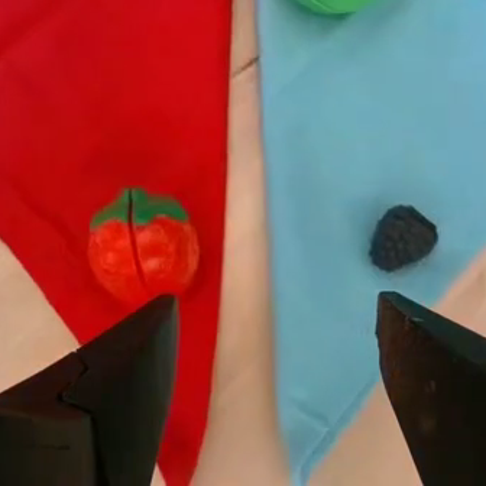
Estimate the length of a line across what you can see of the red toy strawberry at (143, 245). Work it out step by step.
Real size: about 4.0 cm
Endpoints: (93, 271), (189, 223)
Size in the image = sqrt((189 - 93)^2 + (271 - 223)^2) = 107 px
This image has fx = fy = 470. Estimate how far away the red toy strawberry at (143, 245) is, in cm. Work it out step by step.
Depth = focal length * real size / size in the image = 470 * 4.0 / 107 = 17.6 cm
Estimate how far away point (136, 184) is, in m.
0.201
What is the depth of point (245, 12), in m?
0.210
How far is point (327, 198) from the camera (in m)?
0.197
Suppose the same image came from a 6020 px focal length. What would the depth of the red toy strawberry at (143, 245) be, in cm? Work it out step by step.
Depth = focal length * real size / size in the image = 6020 * 4.0 / 107 = 225.0 cm
